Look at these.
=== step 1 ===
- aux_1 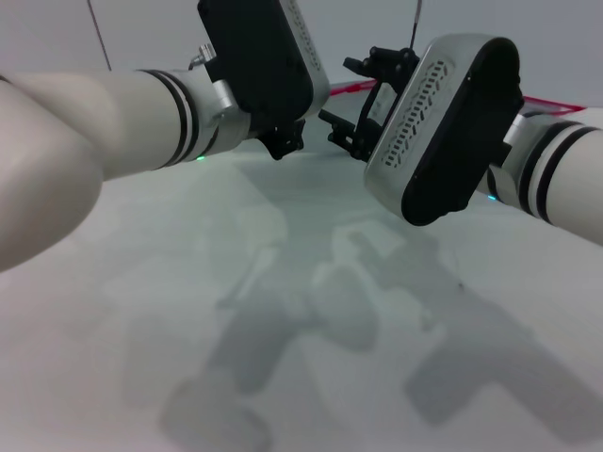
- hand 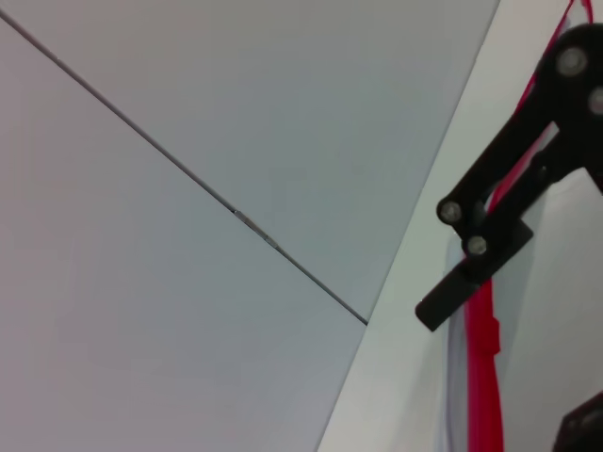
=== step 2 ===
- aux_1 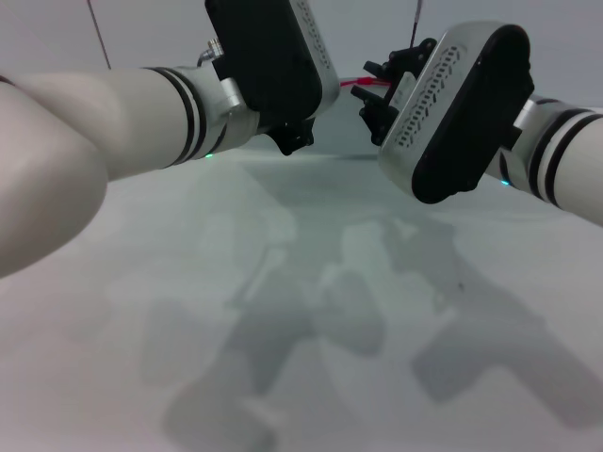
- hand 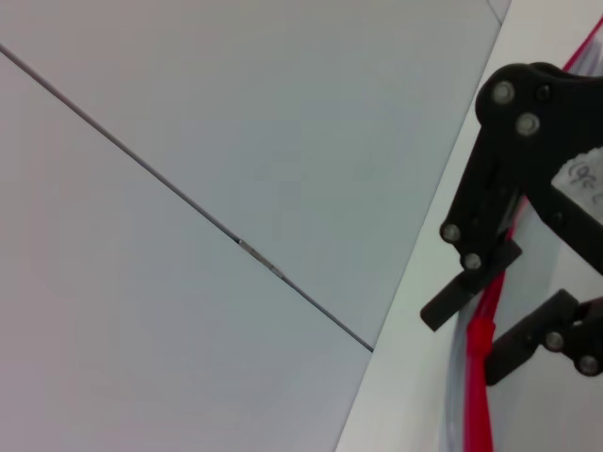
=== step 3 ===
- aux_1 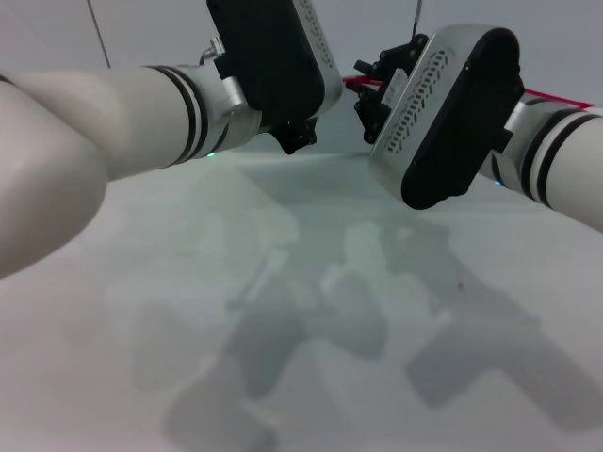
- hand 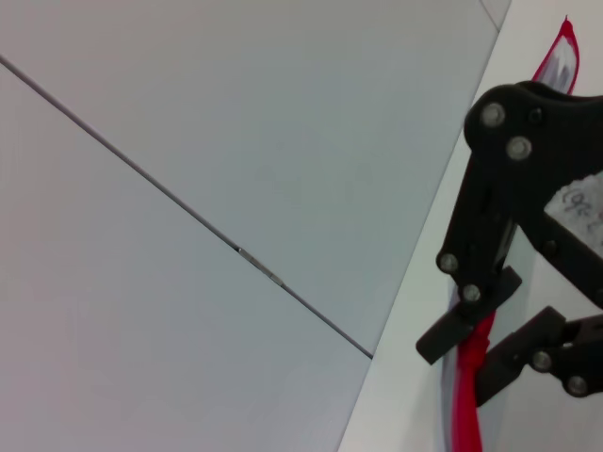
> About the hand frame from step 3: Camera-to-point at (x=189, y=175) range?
The camera is 0.378 m from the point at (x=189, y=175).
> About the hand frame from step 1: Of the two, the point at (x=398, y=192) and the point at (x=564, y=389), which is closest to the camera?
the point at (x=564, y=389)
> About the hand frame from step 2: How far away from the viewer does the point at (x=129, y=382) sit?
Estimated at 0.349 m.
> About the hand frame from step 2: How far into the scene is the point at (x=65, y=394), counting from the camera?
Around 0.326 m.
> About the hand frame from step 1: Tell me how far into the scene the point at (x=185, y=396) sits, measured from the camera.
Somewhere near 0.373 m.
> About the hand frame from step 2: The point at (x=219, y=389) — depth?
That's 0.391 m.
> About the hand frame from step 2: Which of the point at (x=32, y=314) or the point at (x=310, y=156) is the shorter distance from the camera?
The point at (x=32, y=314).
